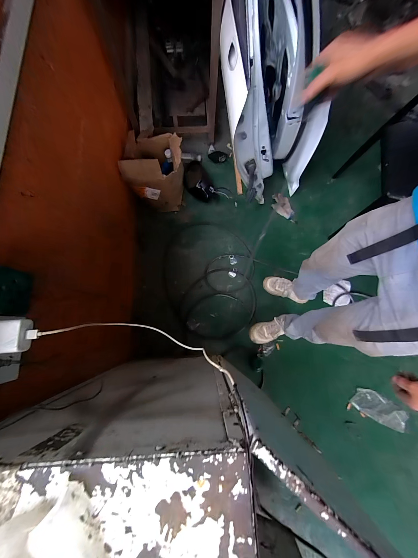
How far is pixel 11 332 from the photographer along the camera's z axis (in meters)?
0.344

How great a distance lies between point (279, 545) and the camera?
31.14 inches

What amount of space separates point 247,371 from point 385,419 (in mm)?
771

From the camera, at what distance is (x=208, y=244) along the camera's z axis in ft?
3.999

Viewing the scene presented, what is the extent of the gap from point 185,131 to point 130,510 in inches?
63.50

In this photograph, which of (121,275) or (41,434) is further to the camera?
(121,275)

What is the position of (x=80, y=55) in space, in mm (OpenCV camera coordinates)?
(-621, -1077, 995)

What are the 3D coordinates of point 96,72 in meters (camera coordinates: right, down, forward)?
(-0.598, -1.100, 1.097)

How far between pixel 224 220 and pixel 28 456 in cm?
121.6

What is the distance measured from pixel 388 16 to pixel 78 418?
272.1 centimetres

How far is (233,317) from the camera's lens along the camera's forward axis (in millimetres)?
1135

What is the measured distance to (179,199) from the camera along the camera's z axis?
1.252 metres

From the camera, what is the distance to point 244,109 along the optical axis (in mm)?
727

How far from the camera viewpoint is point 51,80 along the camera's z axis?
611 millimetres

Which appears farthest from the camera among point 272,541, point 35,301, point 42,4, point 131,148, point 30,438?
point 131,148

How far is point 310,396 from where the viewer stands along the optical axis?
1.086m

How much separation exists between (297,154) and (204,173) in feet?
1.788

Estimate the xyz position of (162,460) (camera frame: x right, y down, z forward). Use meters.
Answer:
(-0.055, 0.213, 0.243)

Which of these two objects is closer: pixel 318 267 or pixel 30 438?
pixel 30 438

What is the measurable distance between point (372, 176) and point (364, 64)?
1351mm

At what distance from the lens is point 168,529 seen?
228 millimetres

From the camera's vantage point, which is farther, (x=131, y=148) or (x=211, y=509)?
(x=131, y=148)

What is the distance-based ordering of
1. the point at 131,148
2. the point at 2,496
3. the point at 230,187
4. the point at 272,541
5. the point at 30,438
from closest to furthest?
the point at 2,496 < the point at 30,438 < the point at 272,541 < the point at 131,148 < the point at 230,187
